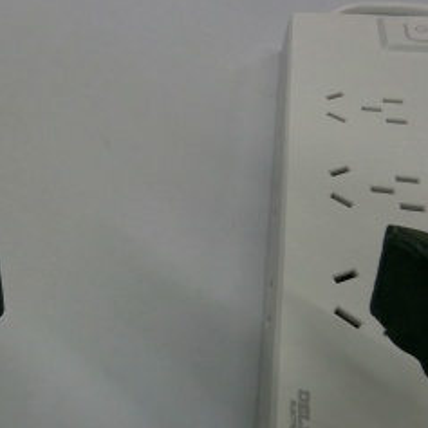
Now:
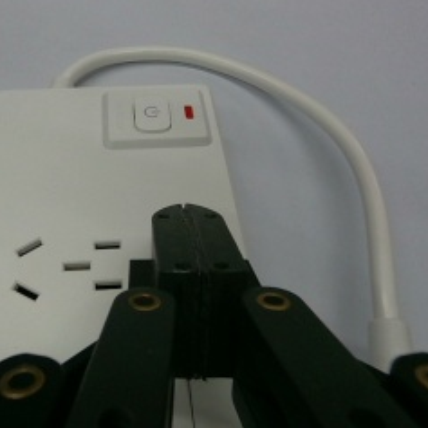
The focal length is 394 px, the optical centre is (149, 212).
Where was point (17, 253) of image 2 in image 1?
[326, 99]
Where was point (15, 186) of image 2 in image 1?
[319, 64]
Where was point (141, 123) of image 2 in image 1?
[413, 35]
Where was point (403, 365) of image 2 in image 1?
on the gripper
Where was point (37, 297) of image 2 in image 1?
[345, 122]
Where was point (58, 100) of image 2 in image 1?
[342, 20]
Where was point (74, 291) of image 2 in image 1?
[372, 122]
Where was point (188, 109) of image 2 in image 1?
out of view
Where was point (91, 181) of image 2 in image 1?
[375, 66]
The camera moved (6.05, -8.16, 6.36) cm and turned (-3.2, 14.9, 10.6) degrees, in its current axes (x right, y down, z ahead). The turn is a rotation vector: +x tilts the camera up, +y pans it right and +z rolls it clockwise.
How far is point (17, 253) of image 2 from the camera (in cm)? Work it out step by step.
Match in image 1: (326, 99)
Lens distortion: small
With the camera's turn undone = (326, 99) rotated by (3.2, -14.9, -10.6) degrees = (192, 64)
Shift in y = 64 − 253 = -189 px
Pixels from centre = 64 − 212 = -148 px
Depth = (focal length × move down − pixels from centre × move ahead) ÷ shift = (394 × (-8.16) − (-148) × 6.36) ÷ (-189) = (-3215.04 − (-941.28)) ÷ (-189) = -2273.76 ÷ (-189) = 12.0 cm
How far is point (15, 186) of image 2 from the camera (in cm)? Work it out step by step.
Match in image 1: (319, 64)
Lens distortion: small
With the camera's turn undone = (319, 64) rotated by (3.2, -14.9, -10.6) degrees = (181, 30)
Shift in x = 181 − 15 = 166 px
Pixels from centre = 181 − 149 = 32 px
Depth = (focal length × move right − pixels from centre × move ahead) ÷ shift = (394 × 6.05 − 32 × 6.36) ÷ 166 = (2383.7 − 203.52) ÷ 166 = 2180.18 ÷ 166 = 13.1 cm
